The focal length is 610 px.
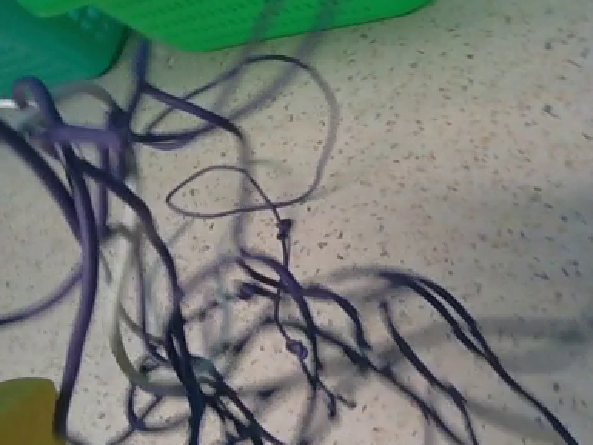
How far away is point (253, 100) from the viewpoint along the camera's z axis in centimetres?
33.3

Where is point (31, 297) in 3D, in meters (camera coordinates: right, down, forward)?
(-0.159, 0.045, 0.381)

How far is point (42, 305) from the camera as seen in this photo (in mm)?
360

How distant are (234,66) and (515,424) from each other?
9.83 inches

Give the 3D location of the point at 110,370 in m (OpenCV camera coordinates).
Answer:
(-0.093, 0.074, 0.316)

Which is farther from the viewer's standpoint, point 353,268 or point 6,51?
point 6,51

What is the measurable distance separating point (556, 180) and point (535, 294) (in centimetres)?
4.4

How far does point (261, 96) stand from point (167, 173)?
2.81 inches

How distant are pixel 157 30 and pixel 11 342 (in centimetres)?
20.3

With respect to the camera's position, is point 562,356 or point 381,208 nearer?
point 562,356

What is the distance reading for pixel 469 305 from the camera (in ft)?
0.715

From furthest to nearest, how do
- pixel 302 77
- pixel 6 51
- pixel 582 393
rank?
1. pixel 6 51
2. pixel 302 77
3. pixel 582 393

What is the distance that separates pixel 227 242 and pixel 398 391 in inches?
4.70

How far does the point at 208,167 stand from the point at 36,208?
154 mm

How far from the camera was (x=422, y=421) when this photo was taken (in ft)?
0.697

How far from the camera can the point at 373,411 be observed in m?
0.224

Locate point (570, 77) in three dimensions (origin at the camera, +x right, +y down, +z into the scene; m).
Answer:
(0.109, -0.057, 0.227)

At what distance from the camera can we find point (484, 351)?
0.684ft

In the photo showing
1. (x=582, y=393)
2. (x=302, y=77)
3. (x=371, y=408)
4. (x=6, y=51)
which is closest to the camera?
(x=582, y=393)

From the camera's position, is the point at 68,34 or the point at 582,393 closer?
the point at 582,393

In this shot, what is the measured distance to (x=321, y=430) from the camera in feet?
0.770

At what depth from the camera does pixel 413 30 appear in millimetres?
284

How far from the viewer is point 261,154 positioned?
0.312m
